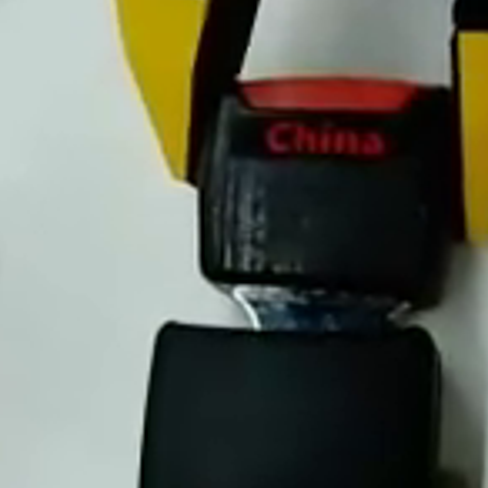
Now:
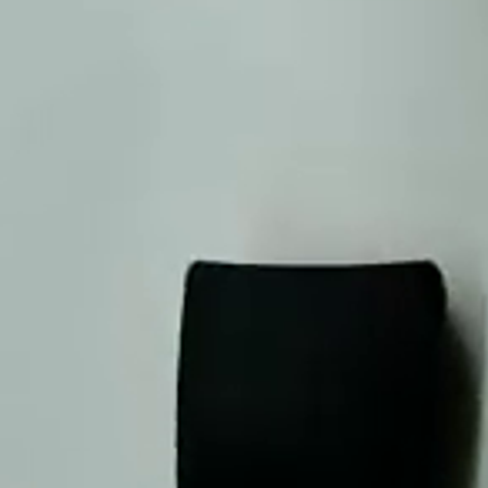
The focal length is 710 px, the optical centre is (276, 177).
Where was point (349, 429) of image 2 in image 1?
out of view
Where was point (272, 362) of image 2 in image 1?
out of view
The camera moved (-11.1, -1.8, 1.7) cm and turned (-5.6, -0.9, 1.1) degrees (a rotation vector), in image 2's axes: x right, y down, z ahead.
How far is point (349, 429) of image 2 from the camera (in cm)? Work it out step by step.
Match in image 1: out of view, so can't triangulate
Estimated depth ~ 11.7 cm
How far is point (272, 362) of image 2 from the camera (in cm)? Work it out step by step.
Match in image 1: out of view, so can't triangulate
Estimated depth ~ 12.3 cm
